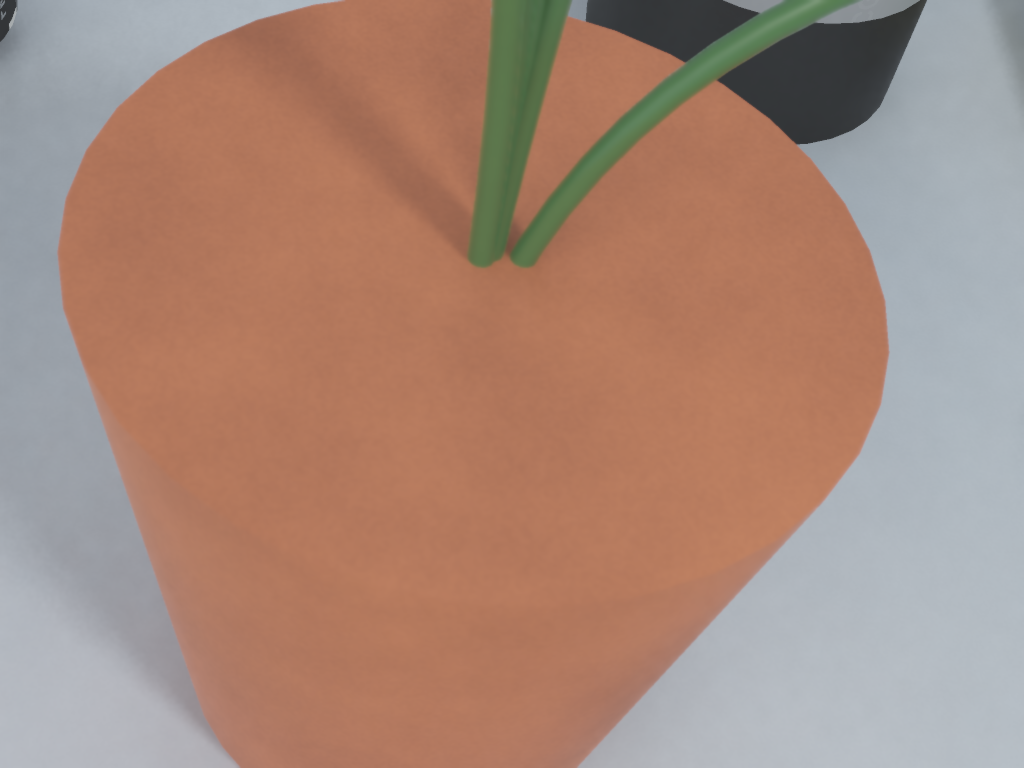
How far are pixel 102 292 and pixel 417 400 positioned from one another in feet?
0.145

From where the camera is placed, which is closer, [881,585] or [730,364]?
[730,364]

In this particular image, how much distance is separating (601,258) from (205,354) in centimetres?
5.9

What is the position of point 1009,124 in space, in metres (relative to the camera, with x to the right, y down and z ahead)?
(0.139, -0.073, 0.441)

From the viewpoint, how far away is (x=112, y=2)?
16.22 inches

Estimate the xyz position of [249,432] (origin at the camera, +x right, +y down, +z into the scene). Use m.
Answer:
(-0.033, 0.006, 0.197)

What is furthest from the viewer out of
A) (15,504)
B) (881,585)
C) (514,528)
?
(881,585)

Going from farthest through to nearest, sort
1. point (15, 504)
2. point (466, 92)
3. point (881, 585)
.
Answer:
point (881, 585) → point (15, 504) → point (466, 92)

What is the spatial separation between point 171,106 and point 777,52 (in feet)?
0.668

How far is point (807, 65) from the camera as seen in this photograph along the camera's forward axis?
1.307 feet

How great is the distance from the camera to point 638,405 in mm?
210

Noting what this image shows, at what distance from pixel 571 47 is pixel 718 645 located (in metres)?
0.125

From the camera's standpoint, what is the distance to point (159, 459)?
192 millimetres

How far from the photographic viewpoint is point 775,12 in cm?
18.9

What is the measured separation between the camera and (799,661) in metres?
0.315

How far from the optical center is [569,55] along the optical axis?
0.841 ft

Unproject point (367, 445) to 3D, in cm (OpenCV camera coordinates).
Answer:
(-1.8, 0.8, 19.9)

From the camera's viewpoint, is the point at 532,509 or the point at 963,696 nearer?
the point at 532,509

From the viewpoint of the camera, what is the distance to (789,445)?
21.0 cm

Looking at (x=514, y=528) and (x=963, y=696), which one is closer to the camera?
(x=514, y=528)

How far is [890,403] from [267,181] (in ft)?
0.617

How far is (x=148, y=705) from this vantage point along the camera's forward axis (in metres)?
0.287
